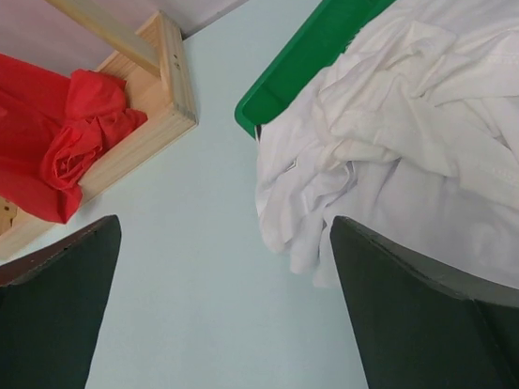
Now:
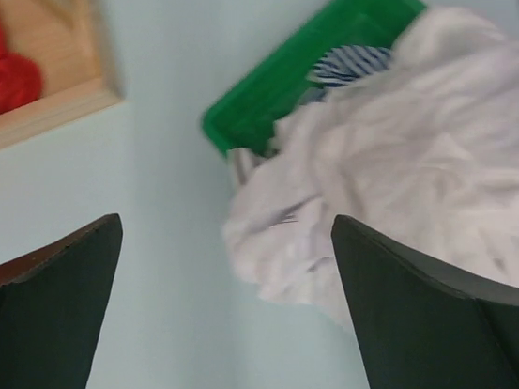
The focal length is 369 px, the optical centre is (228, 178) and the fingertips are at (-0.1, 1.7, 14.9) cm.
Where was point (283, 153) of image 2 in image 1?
[289, 108]
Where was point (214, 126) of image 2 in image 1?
[245, 114]
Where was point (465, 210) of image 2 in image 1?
[441, 85]
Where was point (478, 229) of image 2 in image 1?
[464, 104]
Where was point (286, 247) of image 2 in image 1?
[293, 194]
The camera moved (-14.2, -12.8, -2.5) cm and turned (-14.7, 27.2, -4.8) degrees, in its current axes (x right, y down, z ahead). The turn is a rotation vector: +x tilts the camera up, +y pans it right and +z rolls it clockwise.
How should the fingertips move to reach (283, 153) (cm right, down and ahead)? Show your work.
In image 1: (289, 108)
Lens distortion: small
With the camera's turn undone = (289, 108) rotated by (14.7, -27.2, 4.8) degrees = (117, -5)
Parallax in x = 117 − 283 = -166 px
Pixels from centre = 117 − 228 = -111 px
Depth = (focal length × move right − pixels from centre × move ahead) / parallax = (369 × (-14.2) − (-111) × (-2.5)) / (-166) = (-5239.8 − 277.5) / (-166) = -5517.3 / (-166) = 33.2 cm
Right of the camera = (x − centre x) × depth / focal length = (283 − 228) × 33.2 / 369 = 4.9 cm
Down from the camera = (y − centre y) × depth / focal length = (153 − 178) × 33.2 / 369 = -2.2 cm
Offset = (right, down, depth) − fingertips = (4.9, -2.2, 33.2) − (-0.1, 1.7, 14.9) = (5.0, -3.9, 18.3) cm
Between the fingers? no
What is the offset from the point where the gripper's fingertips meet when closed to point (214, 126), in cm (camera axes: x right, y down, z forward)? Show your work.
In image 1: (245, 114)
Lens distortion: small
With the camera's turn undone = (245, 114) rotated by (14.7, -27.2, 4.8) degrees = (63, -11)
Parallax in x = 63 − 214 = -151 px
Pixels from centre = 63 − 228 = -165 px
Depth = (focal length × move right − pixels from centre × move ahead) / parallax = (369 × (-14.2) − (-165) × (-2.5)) / (-151) = (-5239.8 − 412.5) / (-151) = -5652.3 / (-151) = 37.4 cm
Right of the camera = (x − centre x) × depth / focal length = (214 − 228) × 37.4 / 369 = -1.4 cm
Down from the camera = (y − centre y) × depth / focal length = (126 − 178) × 37.4 / 369 = -5.3 cm
Offset = (right, down, depth) − fingertips = (-1.4, -5.3, 37.4) − (-0.1, 1.7, 14.9) = (-1.3, -7.0, 22.5) cm
Between the fingers? no
